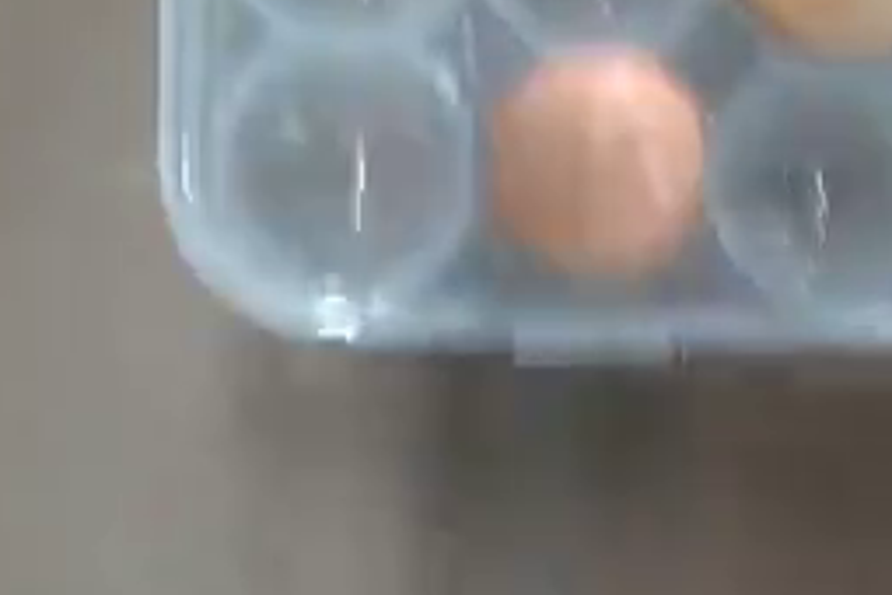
Quick check: the orange-brown egg at (599, 138) wider than 8 centimeters? Format: JSON
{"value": false}

